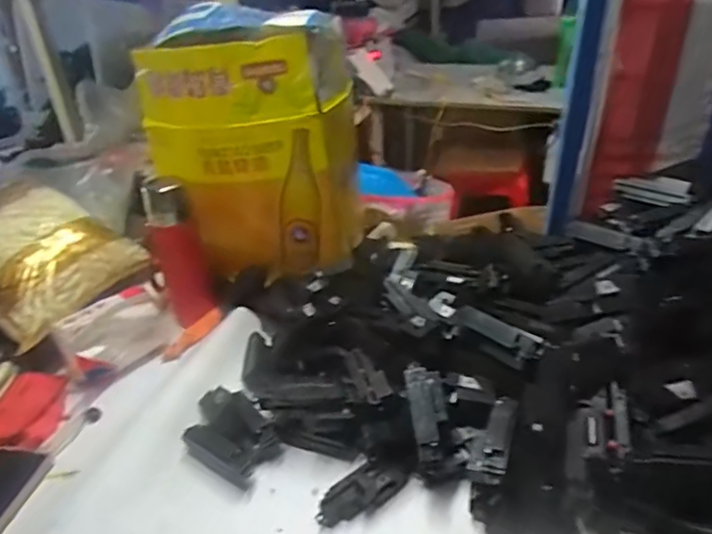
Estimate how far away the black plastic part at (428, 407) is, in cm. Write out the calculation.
Edges: (415, 364), (433, 461)
Actual span ≈ 10.0 cm
Apparent span = √((433 − 415)² + (461 − 364)²) = 99 px
Focal length ≈ 540 px
Depth = focal length × actual span ÷ apparent span = 540 × 10.0 ÷ 99 = 54.5 cm
